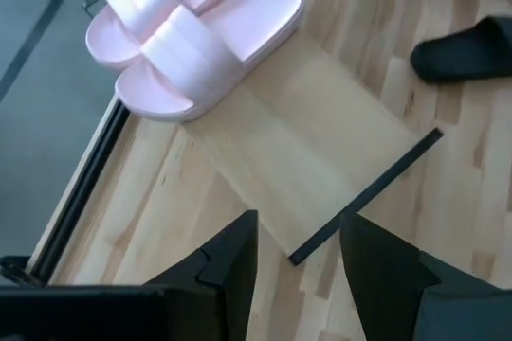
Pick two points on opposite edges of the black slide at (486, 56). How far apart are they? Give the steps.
Physical size ≈ 9.8 cm
Opposite edges: (483, 18), (488, 78)
Size in the image = sqrt((488 - 483)^2 + (78 - 18)^2) = 60 px
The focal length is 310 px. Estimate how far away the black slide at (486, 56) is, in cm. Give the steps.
Distance from the camera = focal length * physical size / size in the image = 310 * 9.8 / 60 = 50.6 cm
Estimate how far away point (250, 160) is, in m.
0.341
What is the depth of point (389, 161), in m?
0.332
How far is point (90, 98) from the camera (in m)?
1.543
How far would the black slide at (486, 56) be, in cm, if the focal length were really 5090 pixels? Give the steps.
Distance from the camera = focal length * physical size / size in the image = 5090 * 9.8 / 60 = 831.4 cm
